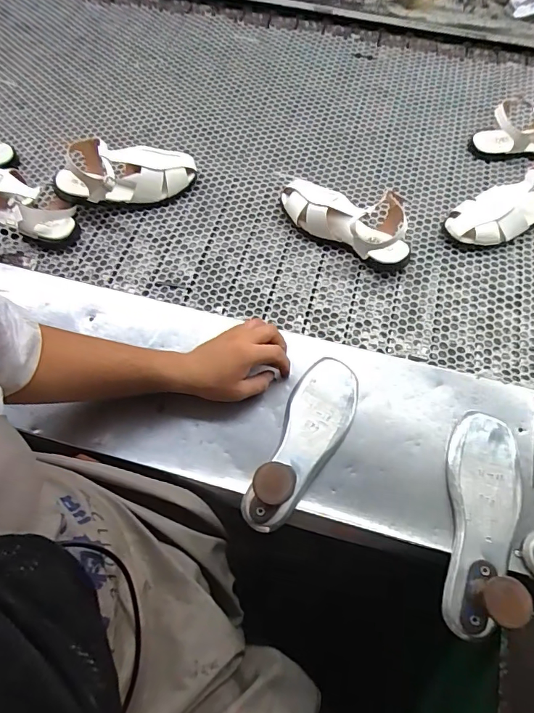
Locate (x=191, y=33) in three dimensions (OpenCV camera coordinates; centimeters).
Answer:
(-18.7, -80.3, 112.0)

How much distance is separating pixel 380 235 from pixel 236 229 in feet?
0.850

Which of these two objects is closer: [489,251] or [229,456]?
[229,456]

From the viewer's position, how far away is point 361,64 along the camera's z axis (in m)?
1.066

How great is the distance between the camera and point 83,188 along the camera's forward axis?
2.642ft

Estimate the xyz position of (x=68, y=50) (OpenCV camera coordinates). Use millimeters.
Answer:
(-495, -763, 1121)

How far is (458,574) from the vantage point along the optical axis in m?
0.531

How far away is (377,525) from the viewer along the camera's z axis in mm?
553

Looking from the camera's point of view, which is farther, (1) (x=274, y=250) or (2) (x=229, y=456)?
(1) (x=274, y=250)

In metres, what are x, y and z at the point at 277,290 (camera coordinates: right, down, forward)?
(0.017, -0.109, 0.746)

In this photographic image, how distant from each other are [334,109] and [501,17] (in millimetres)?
513

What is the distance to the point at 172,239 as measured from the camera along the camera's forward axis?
806 millimetres

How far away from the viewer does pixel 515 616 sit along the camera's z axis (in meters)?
0.437

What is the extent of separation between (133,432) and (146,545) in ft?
0.487

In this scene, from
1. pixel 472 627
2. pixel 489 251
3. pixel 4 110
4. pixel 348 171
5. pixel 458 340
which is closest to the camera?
pixel 472 627

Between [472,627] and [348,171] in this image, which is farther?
[348,171]

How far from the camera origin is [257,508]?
54.8cm

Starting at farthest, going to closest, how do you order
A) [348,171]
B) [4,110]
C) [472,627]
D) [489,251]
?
[4,110], [348,171], [489,251], [472,627]

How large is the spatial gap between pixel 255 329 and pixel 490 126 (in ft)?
2.282

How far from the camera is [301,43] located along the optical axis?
1087mm

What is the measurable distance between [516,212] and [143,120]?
82.0cm

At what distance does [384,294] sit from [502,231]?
0.783 feet

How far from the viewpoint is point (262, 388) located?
0.612m
